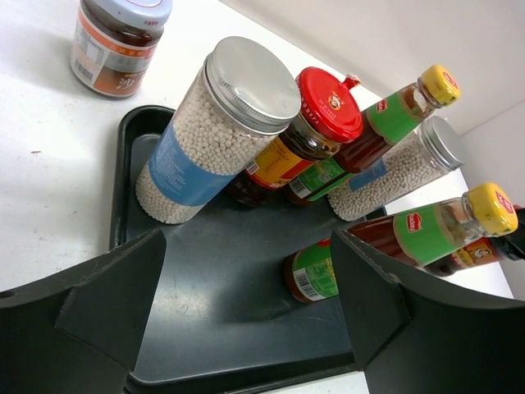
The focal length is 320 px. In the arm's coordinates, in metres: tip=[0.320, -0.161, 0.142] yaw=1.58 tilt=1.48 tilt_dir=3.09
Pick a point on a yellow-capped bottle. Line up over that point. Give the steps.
Yellow-capped bottle: at (389, 121)
Going straight down, the gripper lands at: (153, 301)
Offset right in the picture ≈ 0.126 m
Offset up in the picture ≈ 0.136 m
Picture right, in the arm's axes = (cos(yaw), sin(yaw)) = (cos(1.58), sin(1.58)) = (-0.009, 1.000)
Picture up, in the arm's axes = (-sin(yaw), cos(yaw)) = (-1.000, -0.009)
Move = offset right * picture right + offset up * picture up = 0.126 * (-0.009, 1.000) + 0.136 * (-1.000, -0.009) = (-0.137, 0.125) m
New position = tip + move = (0.320, -0.161) + (-0.137, 0.125) = (0.183, -0.036) m
Length of the move = sqrt((-0.137)^2 + 0.125^2) = 0.185 m
Lined up before moving (within 0.02 m)? 0.185 >= 0.02, so no
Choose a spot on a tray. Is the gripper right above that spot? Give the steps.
Tray: at (226, 330)
Going straight down, the gripper lands at: (153, 301)
Offset right in the picture ≈ 0.064 m
Offset up in the picture ≈ -0.013 m
Picture right, in the arm's axes = (cos(yaw), sin(yaw)) = (cos(1.58), sin(1.58)) = (-0.009, 1.000)
Picture up, in the arm's axes = (-sin(yaw), cos(yaw)) = (-1.000, -0.009)
Move = offset right * picture right + offset up * picture up = 0.064 * (-0.009, 1.000) + (-0.013) * (-1.000, -0.009) = (0.012, 0.064) m
New position = tip + move = (0.320, -0.161) + (0.012, 0.064) = (0.332, -0.097) m
Length of the move = sqrt(0.012^2 + 0.064^2) = 0.065 m
Lined up (within 0.02 m)? 0.065 >= 0.02, so no
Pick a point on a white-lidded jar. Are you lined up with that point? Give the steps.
White-lidded jar: at (431, 152)
Going straight down, the gripper lands at: (153, 301)
Offset right in the picture ≈ 0.196 m
Offset up in the picture ≈ 0.139 m
Picture right, in the arm's axes = (cos(yaw), sin(yaw)) = (cos(1.58), sin(1.58)) = (-0.009, 1.000)
Picture up, in the arm's axes = (-sin(yaw), cos(yaw)) = (-1.000, -0.009)
Move = offset right * picture right + offset up * picture up = 0.196 * (-0.009, 1.000) + 0.139 * (-1.000, -0.009) = (-0.141, 0.195) m
New position = tip + move = (0.320, -0.161) + (-0.141, 0.195) = (0.179, 0.034) m
Length of the move = sqrt((-0.141)^2 + 0.195^2) = 0.241 m
Lined up (within 0.02 m)? 0.241 >= 0.02, so no
